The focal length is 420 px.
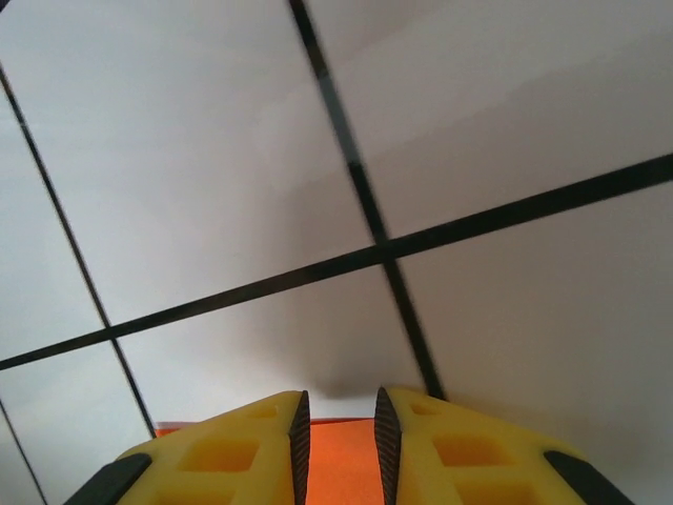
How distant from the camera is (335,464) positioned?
0.340 ft

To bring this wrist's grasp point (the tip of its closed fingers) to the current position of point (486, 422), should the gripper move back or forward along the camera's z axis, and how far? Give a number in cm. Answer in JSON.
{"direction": "back", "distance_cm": 2.0}

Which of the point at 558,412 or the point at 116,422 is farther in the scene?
the point at 116,422

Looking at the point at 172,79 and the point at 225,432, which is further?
the point at 172,79

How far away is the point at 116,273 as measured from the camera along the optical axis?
124 mm

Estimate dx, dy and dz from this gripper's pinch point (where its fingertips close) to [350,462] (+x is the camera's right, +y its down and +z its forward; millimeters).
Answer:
(1, 16, 8)

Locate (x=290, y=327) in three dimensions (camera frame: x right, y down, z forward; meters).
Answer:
(-0.011, 0.017, 0.100)

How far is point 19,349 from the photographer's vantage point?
0.163 m

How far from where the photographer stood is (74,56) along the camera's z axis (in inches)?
4.30

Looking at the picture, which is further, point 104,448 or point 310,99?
point 104,448

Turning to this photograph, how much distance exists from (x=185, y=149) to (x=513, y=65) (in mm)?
74

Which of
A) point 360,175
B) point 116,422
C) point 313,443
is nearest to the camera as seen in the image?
point 360,175

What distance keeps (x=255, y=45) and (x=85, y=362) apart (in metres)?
0.122

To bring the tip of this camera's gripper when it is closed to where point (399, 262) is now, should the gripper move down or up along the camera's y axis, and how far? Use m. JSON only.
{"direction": "up", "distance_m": 0.033}

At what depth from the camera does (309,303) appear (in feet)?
0.312

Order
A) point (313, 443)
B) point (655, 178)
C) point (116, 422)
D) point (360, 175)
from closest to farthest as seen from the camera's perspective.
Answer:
1. point (655, 178)
2. point (360, 175)
3. point (313, 443)
4. point (116, 422)

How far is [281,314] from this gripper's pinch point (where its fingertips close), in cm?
2.7

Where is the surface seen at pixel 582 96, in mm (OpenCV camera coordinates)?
(38, -25, 63)

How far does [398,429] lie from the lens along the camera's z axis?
2.91 inches

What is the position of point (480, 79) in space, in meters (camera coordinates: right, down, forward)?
(0.024, -0.029, 0.069)

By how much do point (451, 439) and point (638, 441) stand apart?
1.30 inches

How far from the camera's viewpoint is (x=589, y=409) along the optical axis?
74 millimetres

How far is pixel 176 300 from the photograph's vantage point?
11.5 cm

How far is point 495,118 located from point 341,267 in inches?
1.63

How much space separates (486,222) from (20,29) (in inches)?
5.34

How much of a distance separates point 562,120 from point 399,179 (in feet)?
0.093

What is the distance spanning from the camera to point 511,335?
77 mm
